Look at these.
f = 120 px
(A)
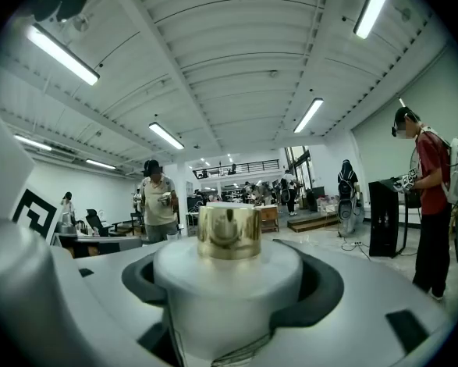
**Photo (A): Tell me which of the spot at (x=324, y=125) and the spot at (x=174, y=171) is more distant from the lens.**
the spot at (x=174, y=171)

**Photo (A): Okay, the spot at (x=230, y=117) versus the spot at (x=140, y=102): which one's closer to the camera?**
the spot at (x=140, y=102)

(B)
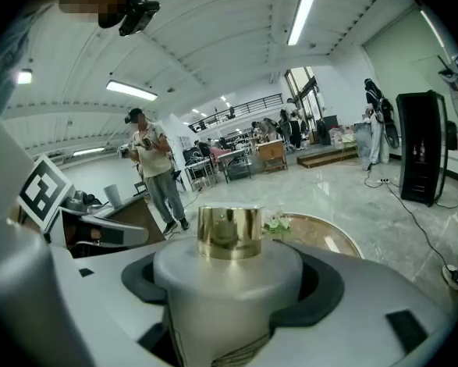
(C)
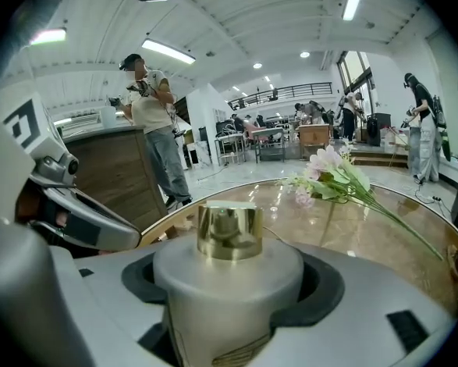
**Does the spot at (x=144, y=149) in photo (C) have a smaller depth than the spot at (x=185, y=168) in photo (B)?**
yes

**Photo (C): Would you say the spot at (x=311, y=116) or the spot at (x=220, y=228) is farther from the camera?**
the spot at (x=311, y=116)

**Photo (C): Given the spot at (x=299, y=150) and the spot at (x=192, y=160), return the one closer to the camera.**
the spot at (x=299, y=150)

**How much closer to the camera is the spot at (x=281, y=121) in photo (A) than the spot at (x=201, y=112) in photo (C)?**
0.87 metres

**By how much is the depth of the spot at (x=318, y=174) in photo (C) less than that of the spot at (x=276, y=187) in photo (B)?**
1.77 metres

